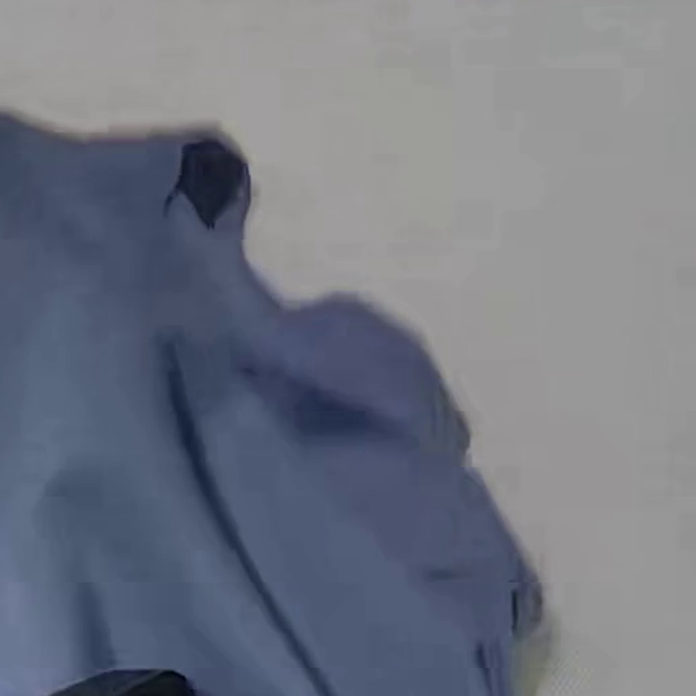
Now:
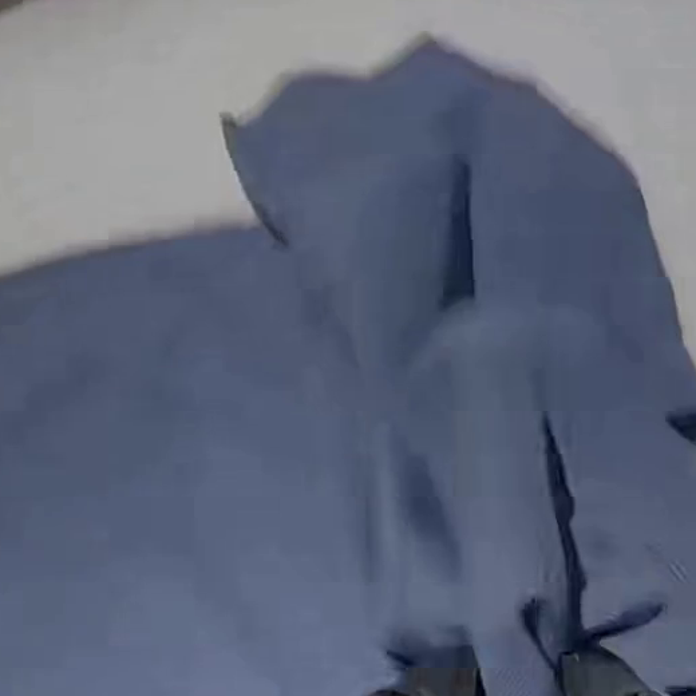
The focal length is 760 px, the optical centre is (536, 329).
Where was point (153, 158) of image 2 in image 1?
[69, 71]
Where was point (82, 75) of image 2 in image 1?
out of view
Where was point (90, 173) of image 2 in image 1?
out of view
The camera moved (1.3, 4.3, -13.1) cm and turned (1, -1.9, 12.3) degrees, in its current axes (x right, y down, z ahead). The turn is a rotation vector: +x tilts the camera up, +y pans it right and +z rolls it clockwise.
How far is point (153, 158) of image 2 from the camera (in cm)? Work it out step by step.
Match in image 1: (69, 71)
Lens distortion: too large to triangulate
Depth ≈ 46.0 cm
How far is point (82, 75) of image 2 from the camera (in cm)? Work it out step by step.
Match in image 1: out of view, so can't triangulate
Depth ≈ 66.0 cm
